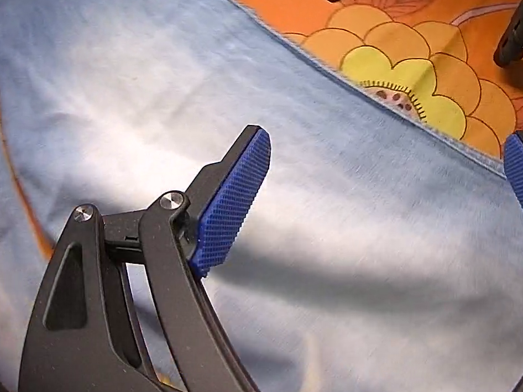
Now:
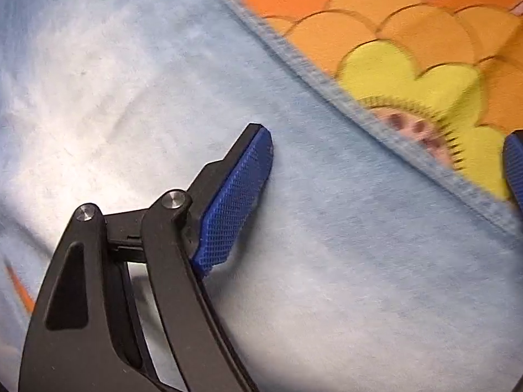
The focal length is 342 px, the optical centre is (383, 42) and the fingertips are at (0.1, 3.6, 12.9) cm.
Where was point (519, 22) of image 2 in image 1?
[457, 30]
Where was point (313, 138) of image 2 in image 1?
[331, 106]
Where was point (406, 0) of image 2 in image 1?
[380, 19]
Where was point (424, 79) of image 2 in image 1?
[396, 69]
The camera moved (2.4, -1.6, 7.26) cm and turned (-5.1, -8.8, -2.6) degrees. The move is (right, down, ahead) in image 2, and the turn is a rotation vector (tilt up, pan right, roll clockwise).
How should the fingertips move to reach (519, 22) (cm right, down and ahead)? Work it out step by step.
Same point in image 1: (457, 30)
Lens distortion: small
Corrected for the turn = (457, 30) rotated by (5.1, 8.8, 2.6) degrees = (516, 3)
Shift in y = 3 - 22 = -19 px
Pixels from centre = 3 - 42 = -39 px
Depth = (focal length × move down - pixels from centre × move ahead) / shift = (342 × (-1.6) - (-39) × 7.26) / (-19) = (-547.2 - (-283.14)) / (-19) = -264.06 / (-19) = 13.9 cm
Right of the camera ≈ 5.9 cm
Down from the camera ≈ -0.9 cm
Offset = (right, down, depth) - fingertips = (5.9, -0.9, 13.9) - (0.1, 3.6, 12.9) = (5.8, -4.5, 1.0) cm
Would the fingertips close on that exact spot? no
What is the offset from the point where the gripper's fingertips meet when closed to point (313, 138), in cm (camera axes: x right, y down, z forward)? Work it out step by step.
Same point in image 1: (331, 106)
Lens distortion: small
Corrected for the turn = (331, 106) rotated by (5.1, 8.8, 2.6) degrees = (382, 73)
Shift in x = 382 - 313 = 69 px
Pixels from centre = 382 - 383 = -1 px
Depth = (focal length × move right - pixels from centre × move ahead) / shift = (342 × 2.4 - (-1) × 7.26) / 69 = (820.8 - (-7.26)) / 69 = 828.06 / 69 = 12.0 cm
Right of the camera = (x - centre x) × depth / focal length = (313 - 383) × 12.0 / 342 = -2.5 cm
Down from the camera = (y - centre y) × depth / focal length = (138 - 42) × 12.0 / 342 = 3.4 cm
Offset = (right, down, depth) - fingertips = (-2.5, 3.4, 12.0) - (0.1, 3.6, 12.9) = (-2.6, -0.2, -0.9) cm
Would the fingertips close on that exact spot? maybe
